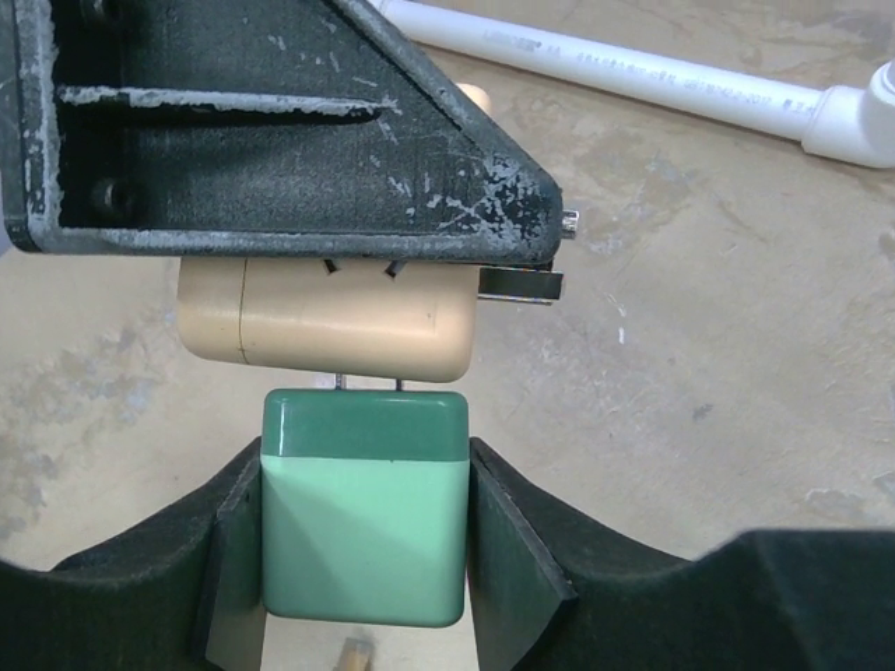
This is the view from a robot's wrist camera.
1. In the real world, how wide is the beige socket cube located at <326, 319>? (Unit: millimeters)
Approx. 18 mm
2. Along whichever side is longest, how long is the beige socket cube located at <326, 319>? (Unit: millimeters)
Approx. 53 mm
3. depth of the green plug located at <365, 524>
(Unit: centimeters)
Approx. 11.2 cm
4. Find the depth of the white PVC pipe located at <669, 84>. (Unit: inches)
Approx. 13.6 in
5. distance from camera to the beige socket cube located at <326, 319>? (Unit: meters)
Approx. 0.104 m
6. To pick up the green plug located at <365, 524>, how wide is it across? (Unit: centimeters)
Approx. 3.8 cm
